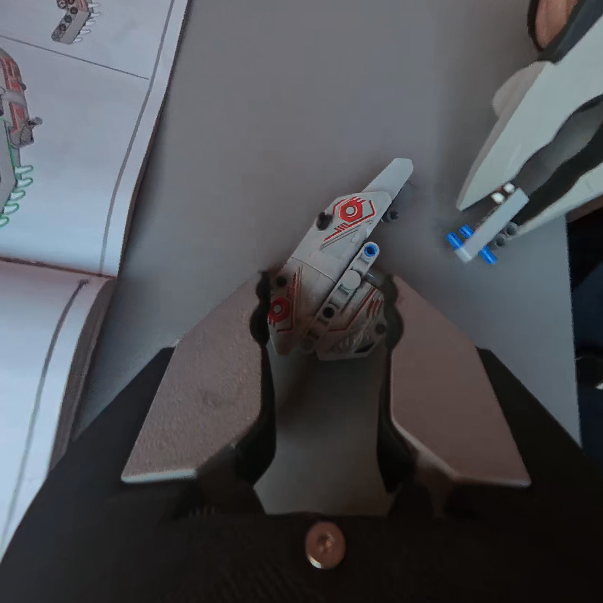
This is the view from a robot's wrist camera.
The nearer to the camera, of the open instruction booklet @ (55, 79) and the spot at pixel (416, 486), is the spot at pixel (416, 486).
The picture puts the grey table @ (318, 57) at a depth of 20 centimetres.
The spot at pixel (335, 277) lies at a distance from the spot at pixel (205, 69) of about 13 centimetres.
Looking through the camera, the spot at pixel (195, 145) is about 17 centimetres away.
Going straight from the open instruction booklet @ (55, 79) to the grey table @ (318, 57) covers 13 centimetres.
